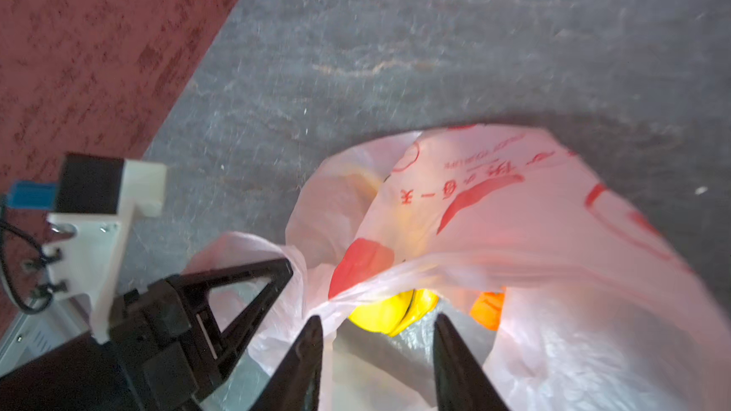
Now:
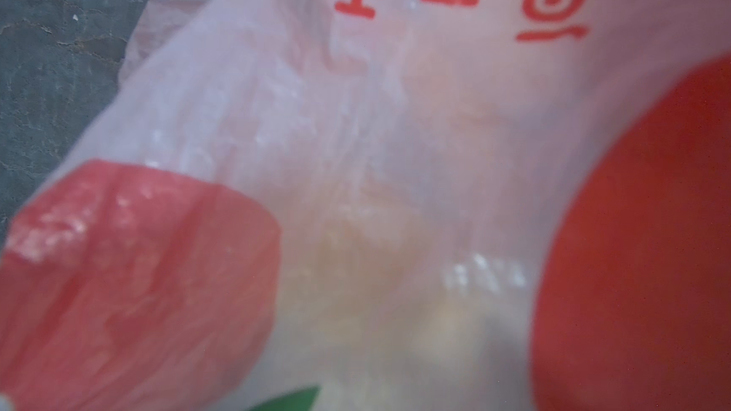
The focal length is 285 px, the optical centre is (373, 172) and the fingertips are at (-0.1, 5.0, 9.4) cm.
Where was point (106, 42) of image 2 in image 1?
[239, 181]
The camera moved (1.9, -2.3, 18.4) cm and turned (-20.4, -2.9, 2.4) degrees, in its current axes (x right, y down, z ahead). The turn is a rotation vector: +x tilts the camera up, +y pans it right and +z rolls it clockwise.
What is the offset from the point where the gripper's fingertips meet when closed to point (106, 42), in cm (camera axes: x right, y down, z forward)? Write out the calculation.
Same point in image 1: (239, 181)
Lens distortion: small
Without the rotation = (239, 181) rotated by (20.4, 2.9, -2.4) degrees = (248, 83)
Shift in x = 248 - 106 = 142 px
Pixels from centre = 248 - 373 = -125 px
Depth = (focal length * move right - pixels from centre * move ahead) / shift = (285 * 1.9 - (-125) * 18.4) / 142 = (541.5 - (-2300)) / 142 = 2841.5 / 142 = 20.0 cm
Right of the camera ~ -18.8 cm
Down from the camera ~ -8.6 cm
From the fingertips = (right, down, depth) - fingertips = (-18.8, -8.6, 20.0) - (-0.1, 5.0, 9.4) = (-18.7, -13.6, 10.6) cm
Between the fingers? no
